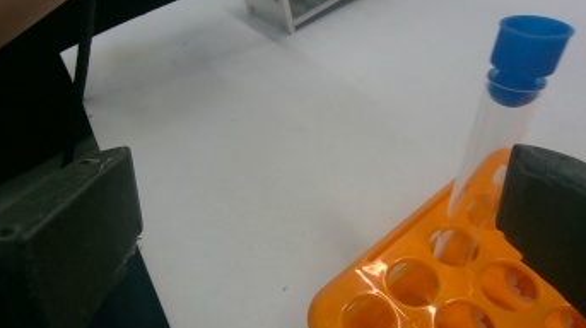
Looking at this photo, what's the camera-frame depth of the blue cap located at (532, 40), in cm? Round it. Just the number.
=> 9
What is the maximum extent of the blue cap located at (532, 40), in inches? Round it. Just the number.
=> 1
